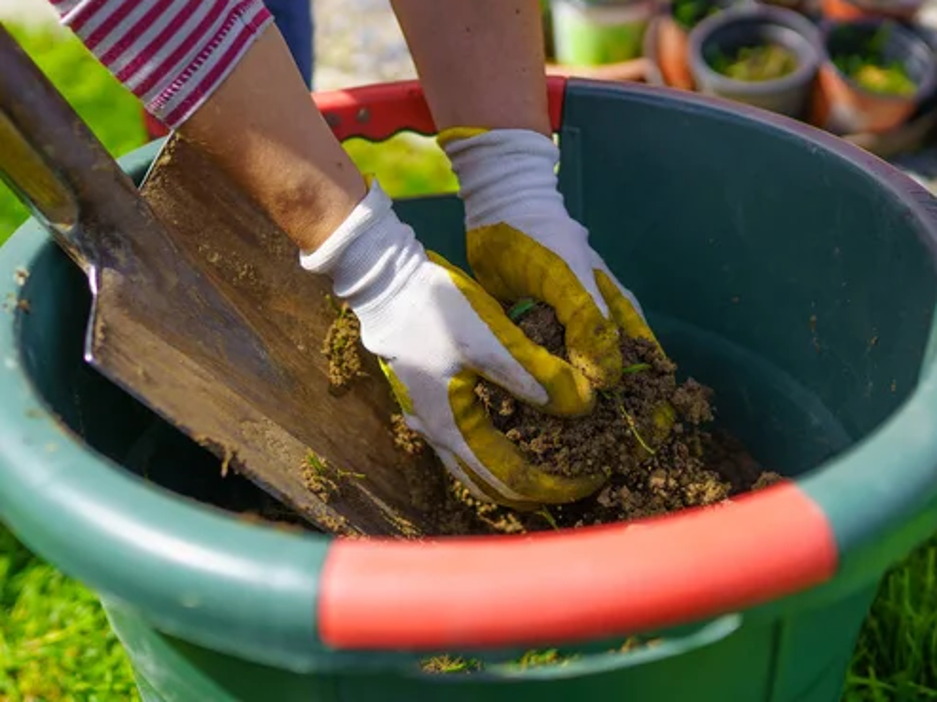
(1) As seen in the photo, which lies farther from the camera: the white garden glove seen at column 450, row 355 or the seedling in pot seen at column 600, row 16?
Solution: The seedling in pot
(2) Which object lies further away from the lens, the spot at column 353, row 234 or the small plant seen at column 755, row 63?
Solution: The small plant seen at column 755, row 63
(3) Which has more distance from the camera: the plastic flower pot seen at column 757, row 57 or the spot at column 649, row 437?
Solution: The plastic flower pot seen at column 757, row 57
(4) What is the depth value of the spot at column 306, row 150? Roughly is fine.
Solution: 0.99 metres
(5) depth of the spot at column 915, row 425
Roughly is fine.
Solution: 0.87 metres
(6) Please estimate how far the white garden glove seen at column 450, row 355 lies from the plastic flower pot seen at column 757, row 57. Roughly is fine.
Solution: 0.95 metres
